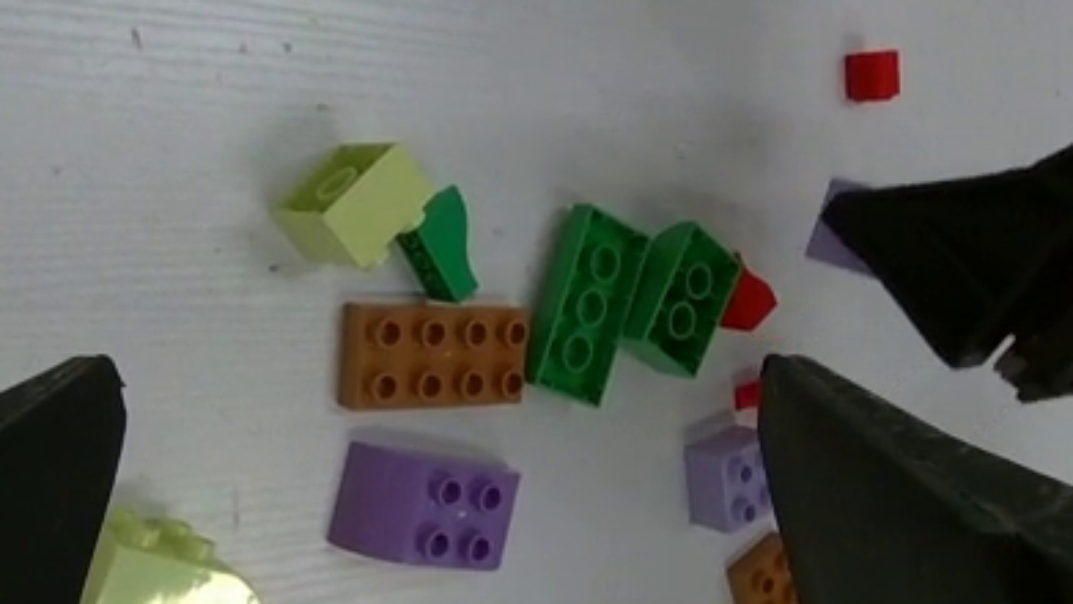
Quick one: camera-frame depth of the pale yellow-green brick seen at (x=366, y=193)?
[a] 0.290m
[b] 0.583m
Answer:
[a]
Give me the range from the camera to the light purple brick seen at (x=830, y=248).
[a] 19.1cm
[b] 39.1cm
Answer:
[b]
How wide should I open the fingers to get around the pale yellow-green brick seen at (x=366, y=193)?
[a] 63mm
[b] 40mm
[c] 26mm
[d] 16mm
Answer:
[b]
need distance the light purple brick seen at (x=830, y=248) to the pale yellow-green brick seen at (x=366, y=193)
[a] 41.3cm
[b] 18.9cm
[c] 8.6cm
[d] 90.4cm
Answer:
[b]
